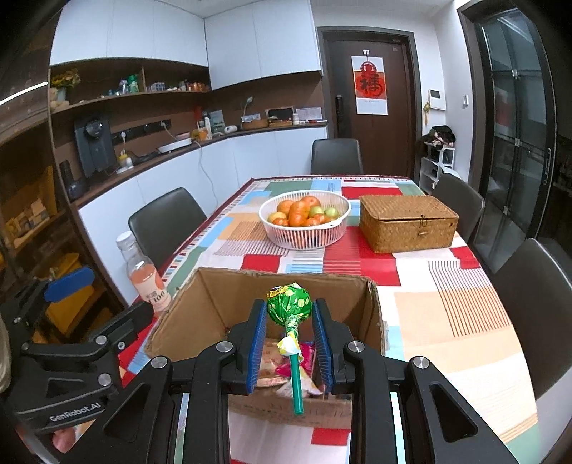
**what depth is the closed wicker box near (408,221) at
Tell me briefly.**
46.1 cm or so.

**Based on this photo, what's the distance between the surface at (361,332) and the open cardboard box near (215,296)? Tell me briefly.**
Close to 21.9 cm.

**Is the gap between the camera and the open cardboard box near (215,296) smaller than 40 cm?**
Yes.

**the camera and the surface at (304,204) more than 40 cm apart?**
Yes.

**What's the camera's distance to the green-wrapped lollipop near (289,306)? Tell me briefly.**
Depth: 11.5 cm.

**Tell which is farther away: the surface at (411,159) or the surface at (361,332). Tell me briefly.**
The surface at (411,159) is further away.

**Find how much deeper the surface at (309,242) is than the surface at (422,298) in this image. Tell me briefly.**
Estimated 16.6 cm.

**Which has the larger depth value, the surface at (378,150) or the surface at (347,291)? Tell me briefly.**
The surface at (378,150), it's more distant.

